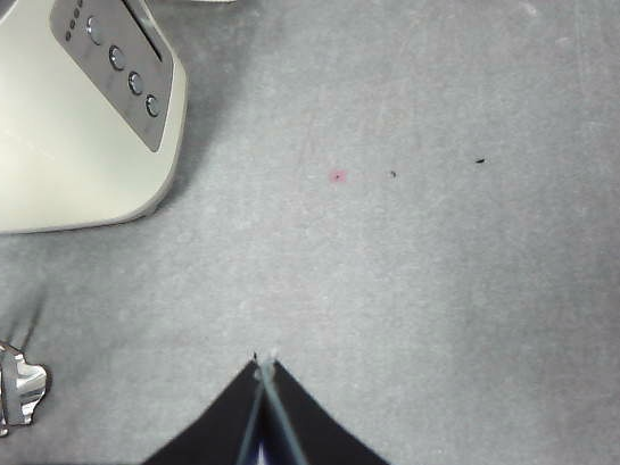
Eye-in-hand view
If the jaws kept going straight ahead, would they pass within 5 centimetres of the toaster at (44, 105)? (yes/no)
no
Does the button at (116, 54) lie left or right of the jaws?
left
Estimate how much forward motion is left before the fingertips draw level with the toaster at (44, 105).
15.9 centimetres
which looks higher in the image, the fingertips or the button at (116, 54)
the button at (116, 54)
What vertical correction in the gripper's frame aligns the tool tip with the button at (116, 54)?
up 8.2 centimetres
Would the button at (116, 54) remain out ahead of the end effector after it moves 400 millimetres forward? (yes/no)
no
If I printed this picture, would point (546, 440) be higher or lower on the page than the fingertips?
lower
